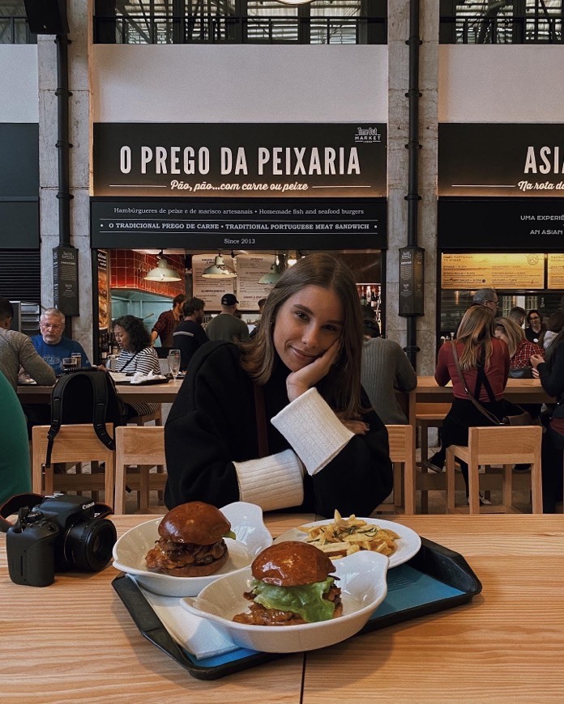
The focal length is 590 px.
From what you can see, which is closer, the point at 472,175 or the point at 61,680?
the point at 61,680

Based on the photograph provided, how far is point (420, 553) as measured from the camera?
118 cm

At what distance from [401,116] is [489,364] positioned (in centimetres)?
428

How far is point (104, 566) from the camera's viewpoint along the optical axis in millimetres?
1235

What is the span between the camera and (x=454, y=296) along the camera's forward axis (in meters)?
7.99

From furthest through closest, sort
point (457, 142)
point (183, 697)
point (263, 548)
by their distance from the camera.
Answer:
1. point (457, 142)
2. point (263, 548)
3. point (183, 697)

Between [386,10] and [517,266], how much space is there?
149 inches

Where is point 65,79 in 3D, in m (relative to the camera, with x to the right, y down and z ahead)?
(-2.65, -3.33, 7.16)

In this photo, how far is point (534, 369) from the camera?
5207mm

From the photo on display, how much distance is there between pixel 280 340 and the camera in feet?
5.76

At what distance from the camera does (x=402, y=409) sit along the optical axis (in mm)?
4754

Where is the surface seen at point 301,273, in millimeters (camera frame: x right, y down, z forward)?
(59, -233, 1748)

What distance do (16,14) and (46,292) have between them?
3736 millimetres

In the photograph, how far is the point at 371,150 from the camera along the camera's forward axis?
24.2 feet

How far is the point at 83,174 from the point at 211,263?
278 centimetres

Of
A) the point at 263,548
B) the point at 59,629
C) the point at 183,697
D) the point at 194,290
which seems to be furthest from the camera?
the point at 194,290

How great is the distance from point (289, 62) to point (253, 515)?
729cm

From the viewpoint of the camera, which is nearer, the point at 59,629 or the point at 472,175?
the point at 59,629

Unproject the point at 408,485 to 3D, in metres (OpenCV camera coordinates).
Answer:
(0.48, 0.51, 2.24)

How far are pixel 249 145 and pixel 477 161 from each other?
9.41ft

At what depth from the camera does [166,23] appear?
24.8 ft

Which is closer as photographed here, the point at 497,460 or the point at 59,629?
the point at 59,629

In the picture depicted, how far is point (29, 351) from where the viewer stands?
4.71 m
